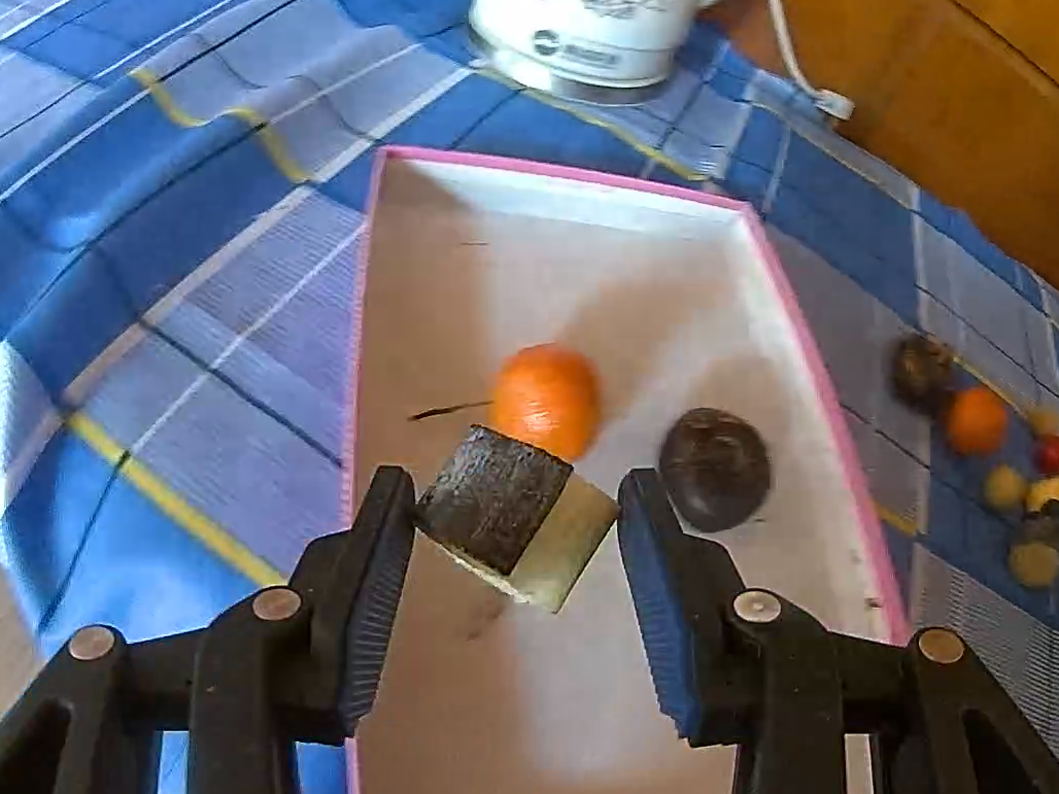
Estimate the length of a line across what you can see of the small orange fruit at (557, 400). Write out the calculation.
True size ≈ 3.6 cm
Edges: (498, 375), (599, 418)
Apparent size = sqrt((599 - 498)^2 + (418 - 375)^2) = 110 px
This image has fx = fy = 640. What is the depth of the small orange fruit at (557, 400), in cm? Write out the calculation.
Distance = focal length * true size / apparent size = 640 * 3.6 / 110 = 20.9 cm
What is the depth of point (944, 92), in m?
0.447
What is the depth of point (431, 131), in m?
0.336
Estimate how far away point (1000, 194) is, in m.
0.471
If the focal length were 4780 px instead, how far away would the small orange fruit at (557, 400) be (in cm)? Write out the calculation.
Distance = focal length * true size / apparent size = 4780 * 3.6 / 110 = 156.4 cm
